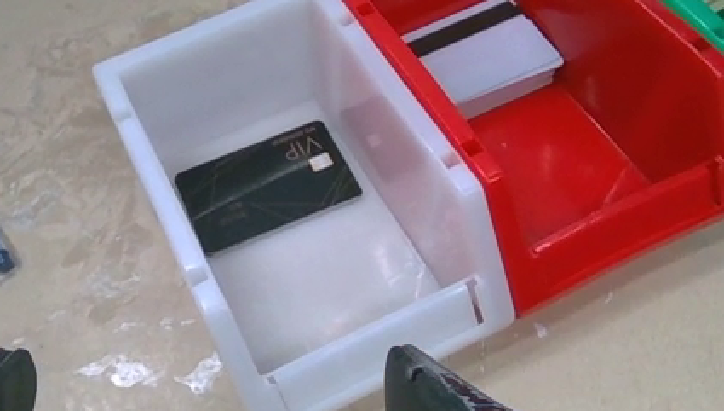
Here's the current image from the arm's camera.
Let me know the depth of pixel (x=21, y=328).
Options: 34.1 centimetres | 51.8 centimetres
34.1 centimetres
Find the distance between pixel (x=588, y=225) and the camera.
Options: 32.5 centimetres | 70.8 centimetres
32.5 centimetres
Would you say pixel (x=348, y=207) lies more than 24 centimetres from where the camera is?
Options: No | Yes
Yes
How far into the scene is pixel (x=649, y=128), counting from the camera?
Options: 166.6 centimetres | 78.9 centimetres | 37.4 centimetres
37.4 centimetres
